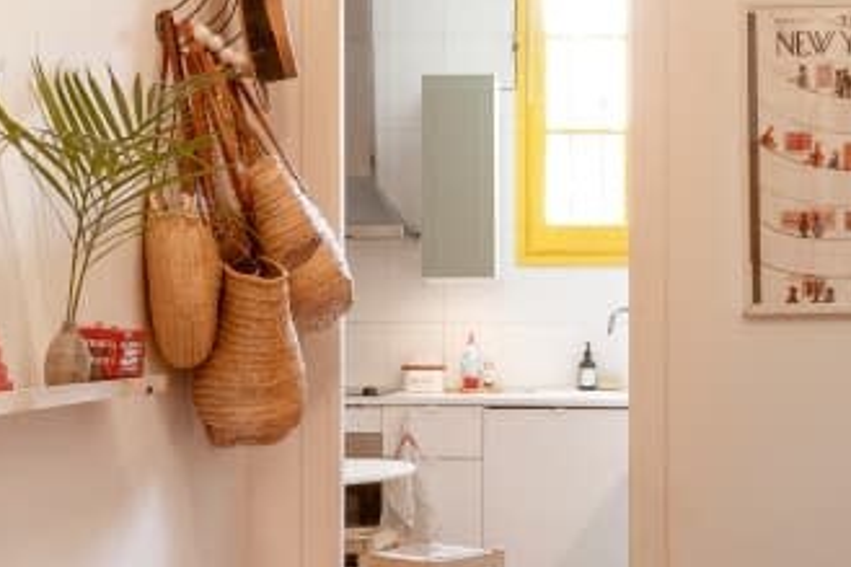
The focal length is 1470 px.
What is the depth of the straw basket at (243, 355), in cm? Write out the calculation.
Edges: (249, 269), (248, 446)
Actual span: about 35.3 cm
Apparent span = sqrt((249 - 248)^2 + (446 - 269)^2) = 177 px
Depth = focal length * actual span / apparent span = 1470 * 35.3 / 177 = 293.2 cm
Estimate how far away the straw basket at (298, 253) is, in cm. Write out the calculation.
Edges: (255, 157), (337, 321)
Actual span: about 38.2 cm
Apparent span = sqrt((337 - 255)^2 + (321 - 157)^2) = 183 px
Depth = focal length * actual span / apparent span = 1470 * 38.2 / 183 = 306.9 cm
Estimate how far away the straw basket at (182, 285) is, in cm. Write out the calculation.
Edges: (182, 197), (182, 373)
Actual span: about 32.7 cm
Apparent span = 373 - 197 = 176 px
Depth = focal length * actual span / apparent span = 1470 * 32.7 / 176 = 273.1 cm
